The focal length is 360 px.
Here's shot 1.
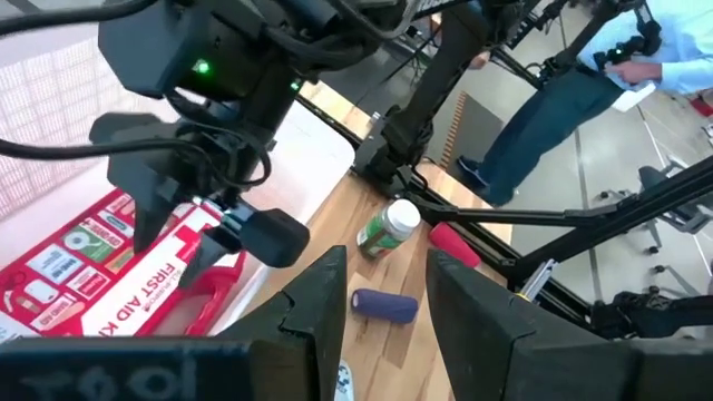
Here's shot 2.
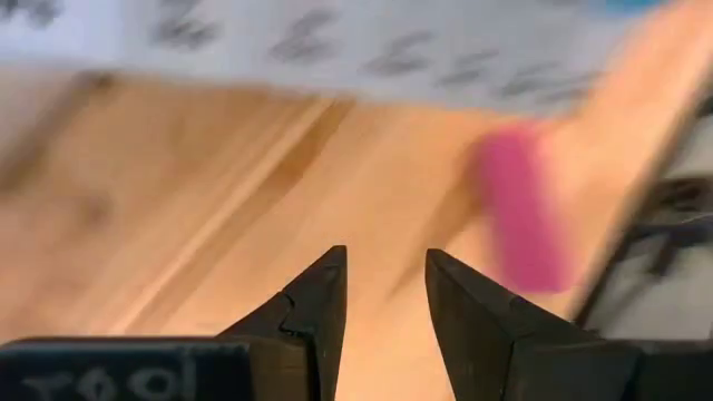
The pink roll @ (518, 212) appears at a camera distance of 230 mm.
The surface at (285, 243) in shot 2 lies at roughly 215 mm from the camera.
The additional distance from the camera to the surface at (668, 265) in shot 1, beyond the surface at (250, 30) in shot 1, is 2879 mm.
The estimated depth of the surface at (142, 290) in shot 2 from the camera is 191 mm.
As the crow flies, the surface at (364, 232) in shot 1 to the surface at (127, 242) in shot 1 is 353 mm.
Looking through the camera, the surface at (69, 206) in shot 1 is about 435 mm away.
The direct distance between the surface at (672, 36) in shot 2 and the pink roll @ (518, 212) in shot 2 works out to 271 mm.
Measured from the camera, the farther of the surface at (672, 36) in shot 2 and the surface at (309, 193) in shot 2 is the surface at (672, 36) in shot 2.
